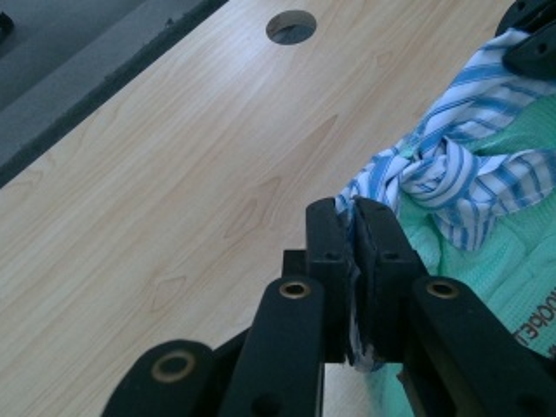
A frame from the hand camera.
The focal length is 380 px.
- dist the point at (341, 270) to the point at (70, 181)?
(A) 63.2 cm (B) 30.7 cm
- (B) 30.7 cm
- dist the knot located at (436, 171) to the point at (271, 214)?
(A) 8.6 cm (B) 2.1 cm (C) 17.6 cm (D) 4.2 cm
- (C) 17.6 cm
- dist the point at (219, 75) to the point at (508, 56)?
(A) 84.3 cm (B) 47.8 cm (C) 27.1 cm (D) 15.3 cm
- (C) 27.1 cm
